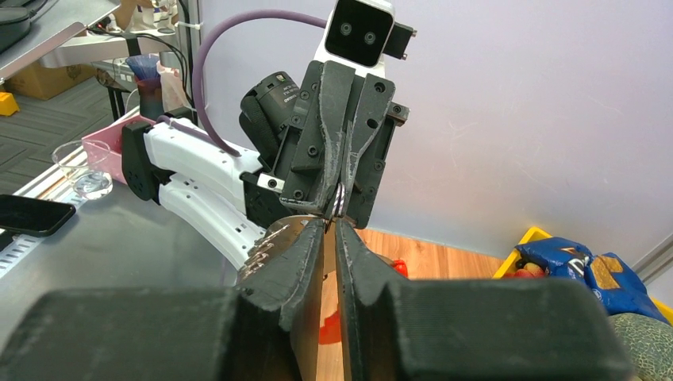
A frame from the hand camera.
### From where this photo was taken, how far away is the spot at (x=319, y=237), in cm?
12.5 centimeters from the camera.

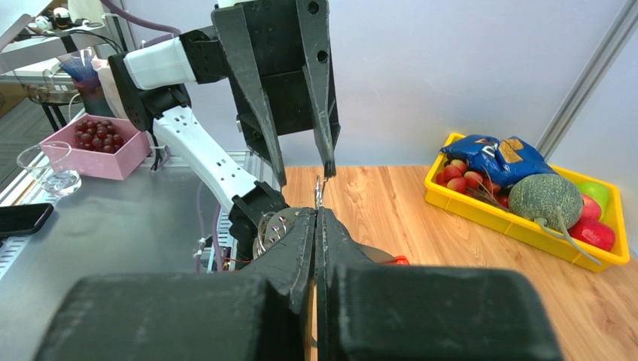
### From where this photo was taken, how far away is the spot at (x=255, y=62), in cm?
21.1 centimeters from the camera.

